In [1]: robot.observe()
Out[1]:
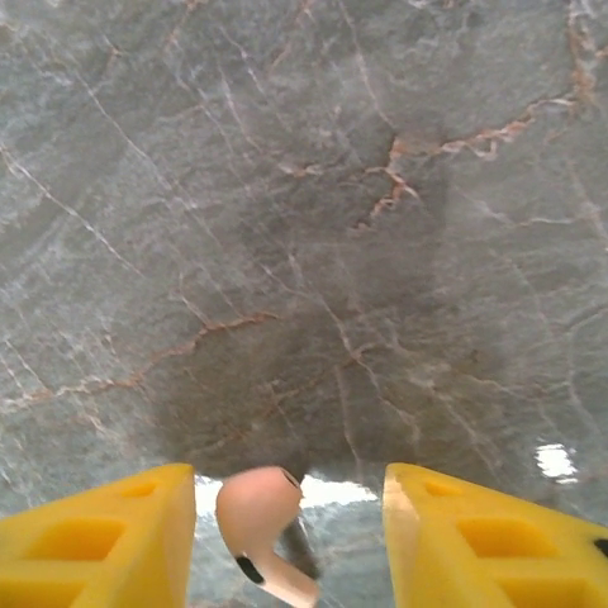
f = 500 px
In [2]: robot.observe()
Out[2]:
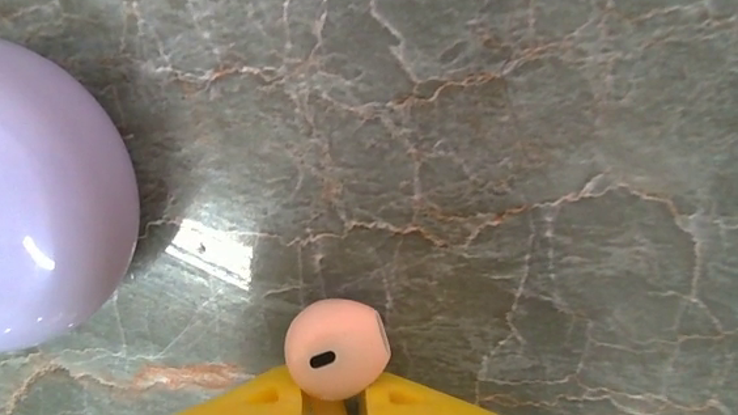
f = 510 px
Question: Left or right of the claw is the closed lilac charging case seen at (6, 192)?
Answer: Left

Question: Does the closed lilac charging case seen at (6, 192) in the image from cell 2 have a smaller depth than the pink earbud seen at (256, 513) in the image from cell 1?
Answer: Yes

